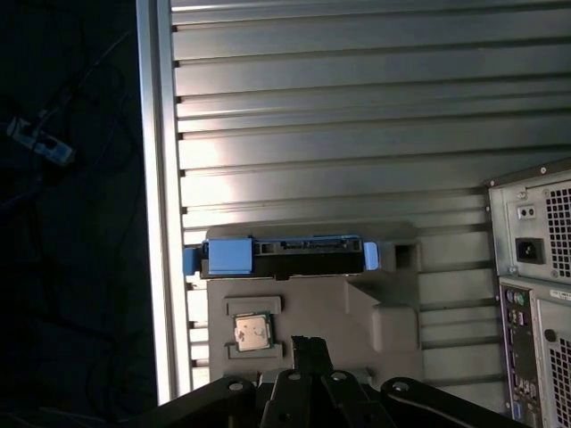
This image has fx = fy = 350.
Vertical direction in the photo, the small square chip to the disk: up.
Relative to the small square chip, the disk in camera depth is closer.
